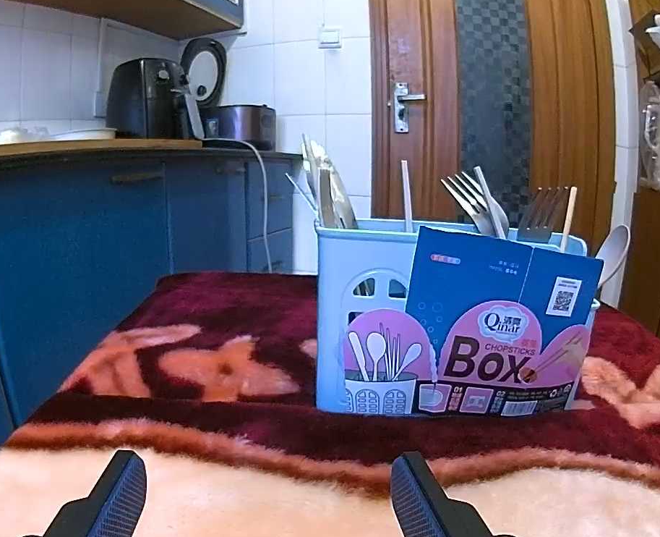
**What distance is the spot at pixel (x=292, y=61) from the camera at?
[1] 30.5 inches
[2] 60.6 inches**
[2]

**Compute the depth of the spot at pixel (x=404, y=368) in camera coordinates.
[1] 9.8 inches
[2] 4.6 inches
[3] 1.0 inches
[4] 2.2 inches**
[1]

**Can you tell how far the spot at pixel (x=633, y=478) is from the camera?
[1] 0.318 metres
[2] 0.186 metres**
[2]

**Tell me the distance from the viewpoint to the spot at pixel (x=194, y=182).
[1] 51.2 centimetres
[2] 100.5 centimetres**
[2]

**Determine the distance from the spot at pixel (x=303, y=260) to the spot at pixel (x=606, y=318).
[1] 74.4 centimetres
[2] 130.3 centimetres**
[2]

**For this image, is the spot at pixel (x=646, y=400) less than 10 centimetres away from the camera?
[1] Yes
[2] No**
[2]

